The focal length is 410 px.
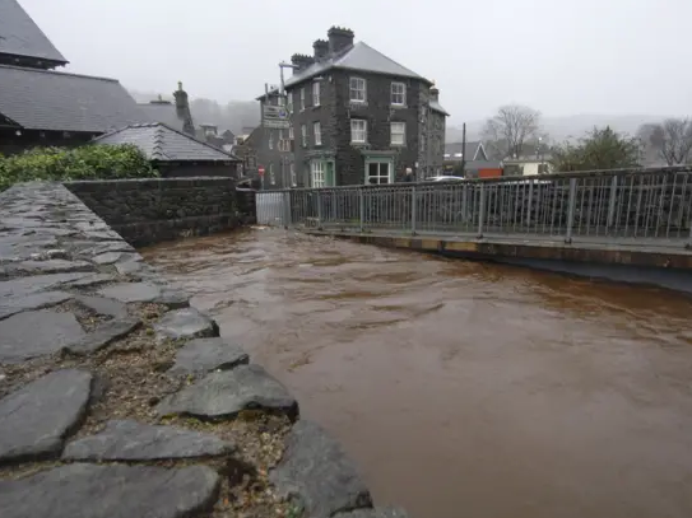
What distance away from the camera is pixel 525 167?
51.6 meters

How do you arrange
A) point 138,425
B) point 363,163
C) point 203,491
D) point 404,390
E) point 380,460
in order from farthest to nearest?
1. point 363,163
2. point 404,390
3. point 380,460
4. point 138,425
5. point 203,491

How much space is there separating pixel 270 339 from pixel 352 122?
23.9 metres

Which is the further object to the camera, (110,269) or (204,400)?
(110,269)

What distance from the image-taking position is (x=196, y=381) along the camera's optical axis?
157 centimetres

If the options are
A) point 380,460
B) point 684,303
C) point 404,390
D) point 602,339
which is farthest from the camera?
point 684,303

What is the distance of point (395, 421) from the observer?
2610 mm

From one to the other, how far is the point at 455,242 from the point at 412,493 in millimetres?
5985

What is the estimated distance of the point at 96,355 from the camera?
5.63ft

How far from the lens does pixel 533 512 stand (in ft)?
6.29

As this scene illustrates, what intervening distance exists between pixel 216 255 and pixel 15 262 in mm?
5105

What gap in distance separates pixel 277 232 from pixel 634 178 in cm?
801

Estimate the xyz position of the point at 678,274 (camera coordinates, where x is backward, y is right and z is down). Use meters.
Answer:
(-5.31, 4.54, 0.21)

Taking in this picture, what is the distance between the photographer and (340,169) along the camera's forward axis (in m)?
26.0

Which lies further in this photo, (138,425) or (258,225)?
(258,225)

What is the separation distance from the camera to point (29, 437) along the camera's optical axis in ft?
3.82

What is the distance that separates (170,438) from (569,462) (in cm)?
211

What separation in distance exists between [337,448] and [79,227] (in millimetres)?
4355

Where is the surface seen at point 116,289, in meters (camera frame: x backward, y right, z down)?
(-2.55, -1.37, 0.18)

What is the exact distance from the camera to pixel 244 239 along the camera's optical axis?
981cm

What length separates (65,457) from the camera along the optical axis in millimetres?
1114

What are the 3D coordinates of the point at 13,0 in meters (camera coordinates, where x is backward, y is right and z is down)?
(-26.61, -20.55, -16.06)

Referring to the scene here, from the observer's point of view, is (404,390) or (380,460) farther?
(404,390)
